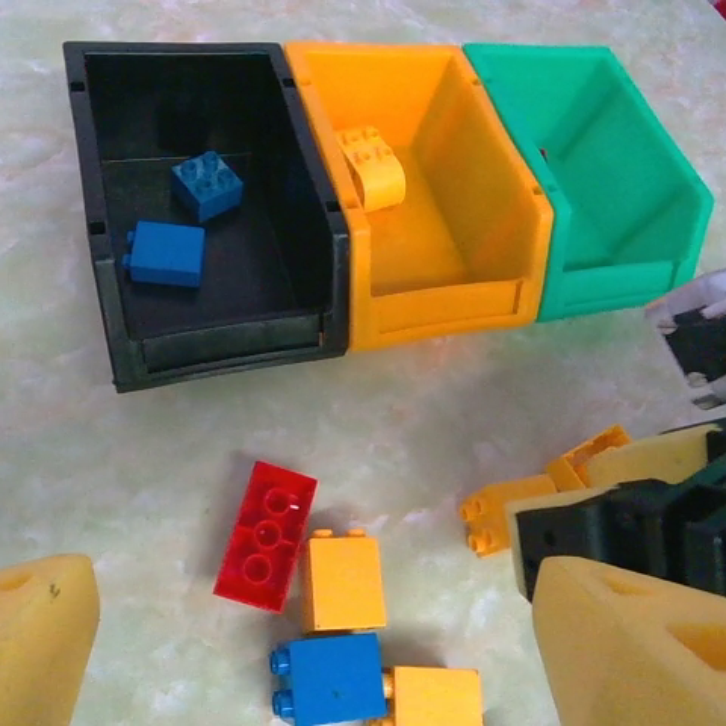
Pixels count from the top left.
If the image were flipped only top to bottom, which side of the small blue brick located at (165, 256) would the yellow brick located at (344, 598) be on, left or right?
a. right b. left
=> a
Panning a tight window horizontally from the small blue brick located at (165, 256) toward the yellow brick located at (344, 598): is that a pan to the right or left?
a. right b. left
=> a
